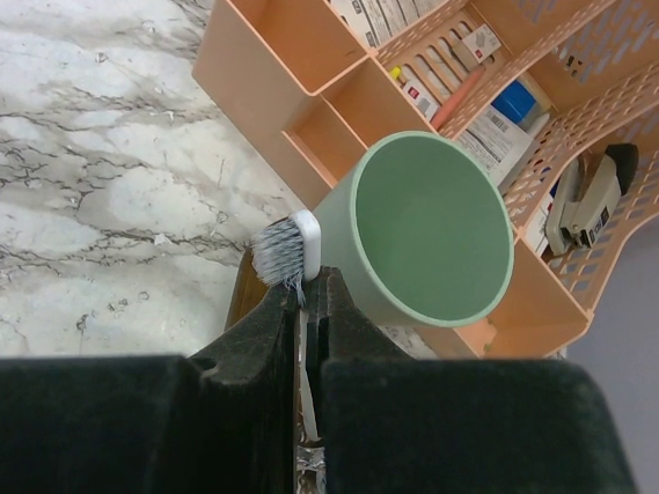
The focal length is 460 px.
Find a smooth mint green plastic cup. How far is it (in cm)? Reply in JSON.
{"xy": [417, 233], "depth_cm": 25.6}
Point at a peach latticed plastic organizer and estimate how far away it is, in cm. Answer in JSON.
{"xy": [263, 57], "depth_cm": 27.1}
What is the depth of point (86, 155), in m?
0.285
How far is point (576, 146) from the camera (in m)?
0.387
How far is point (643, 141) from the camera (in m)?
0.462
